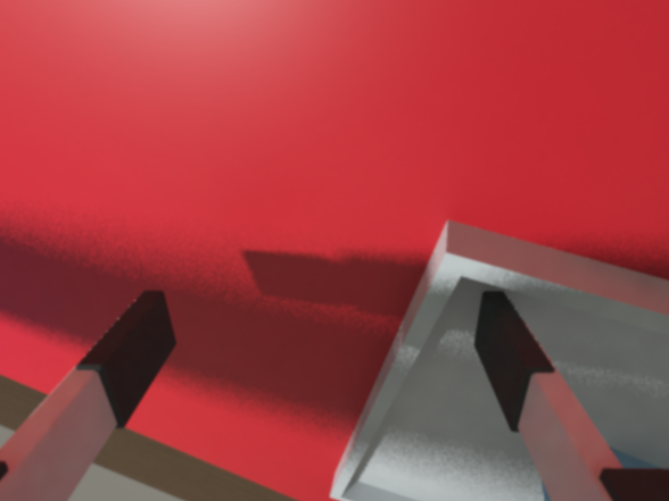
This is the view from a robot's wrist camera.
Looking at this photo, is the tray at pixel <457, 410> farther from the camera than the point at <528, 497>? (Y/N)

N

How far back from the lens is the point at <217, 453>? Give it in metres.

About 0.320 m

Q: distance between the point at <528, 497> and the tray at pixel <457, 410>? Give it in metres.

About 0.096 m

